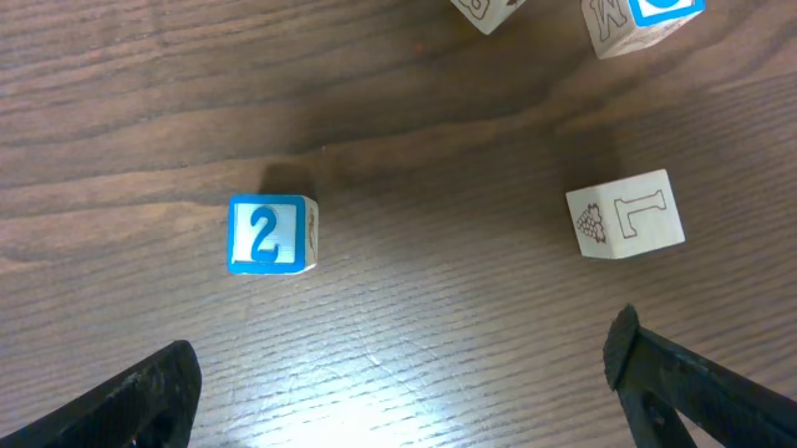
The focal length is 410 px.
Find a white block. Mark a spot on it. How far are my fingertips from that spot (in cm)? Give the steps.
Where the fingertips would meet: at (393, 370), depth ≈ 9.5 cm
White block: at (624, 210), depth ≈ 16.0 cm
Forward = object depth - fingertip depth = 16.0 - 9.5 = 6.5 cm
Right of the fingertips ≈ 9.2 cm
Down from the fingertips ≈ -3.9 cm
Straight-line distance = √(forward² + right² + down²) = √(6.5² + 9.2² + (-3.9)²) = 11.9 cm
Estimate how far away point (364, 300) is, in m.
0.185
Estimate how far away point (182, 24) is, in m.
0.187
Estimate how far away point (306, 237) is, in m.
0.157
